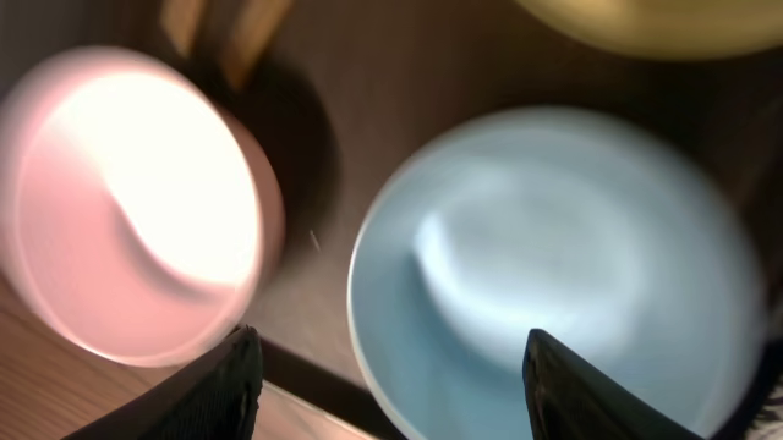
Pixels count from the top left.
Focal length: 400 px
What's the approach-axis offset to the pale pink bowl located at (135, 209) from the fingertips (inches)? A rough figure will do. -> ~5 inches
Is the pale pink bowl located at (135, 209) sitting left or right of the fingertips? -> Left
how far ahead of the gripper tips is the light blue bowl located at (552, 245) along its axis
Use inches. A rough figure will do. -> ~3 inches
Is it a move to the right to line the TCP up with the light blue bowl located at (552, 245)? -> Yes
